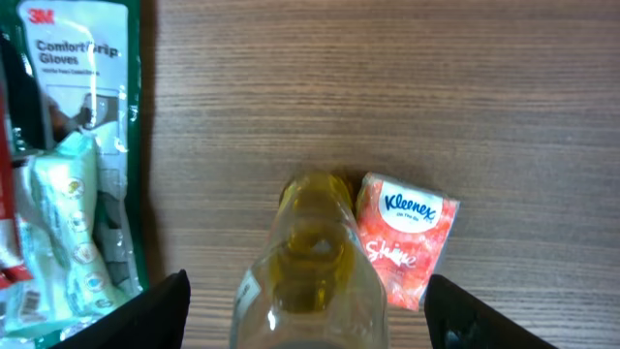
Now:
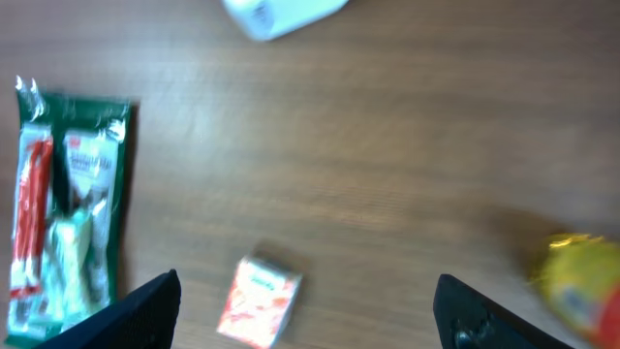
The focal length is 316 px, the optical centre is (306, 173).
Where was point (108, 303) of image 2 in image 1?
[138, 282]
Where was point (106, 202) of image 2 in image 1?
[116, 119]
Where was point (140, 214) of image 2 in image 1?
[175, 136]
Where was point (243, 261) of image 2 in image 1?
[375, 180]
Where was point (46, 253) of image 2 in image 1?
[23, 212]
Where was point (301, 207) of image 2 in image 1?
[446, 91]
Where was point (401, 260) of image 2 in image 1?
[593, 151]
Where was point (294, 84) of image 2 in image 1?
out of view
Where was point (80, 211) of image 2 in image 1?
[75, 135]
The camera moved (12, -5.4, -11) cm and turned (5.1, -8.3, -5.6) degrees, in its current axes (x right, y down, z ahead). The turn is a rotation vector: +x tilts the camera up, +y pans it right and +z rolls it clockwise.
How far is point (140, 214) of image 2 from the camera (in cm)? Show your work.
Match in image 1: (175, 136)
Lens distortion: small
With the camera's turn undone = (175, 136) rotated by (-5.1, 8.3, 5.6) degrees = (229, 156)
Parallax in x = 229 - 140 = 89 px
Pixels from centre = 229 - 306 = -77 px
Depth = (focal length * move right - pixels from centre * move ahead) / parallax = (316 * 12 - (-77) * (-11)) / 89 = (3792 - 847) / 89 = 2945 / 89 = 33.1 cm
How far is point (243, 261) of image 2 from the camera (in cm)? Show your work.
Match in image 1: (375, 180)
Lens distortion: small
With the camera's turn undone = (375, 180) rotated by (-5.1, 8.3, 5.6) degrees = (423, 219)
Parallax in x = 423 - 243 = 180 px
Pixels from centre = 423 - 306 = 117 px
Depth = (focal length * move right - pixels from centre * move ahead) / parallax = (316 * 12 - 117 * (-11)) / 180 = (3792 - (-1287)) / 180 = 5079 / 180 = 28.2 cm
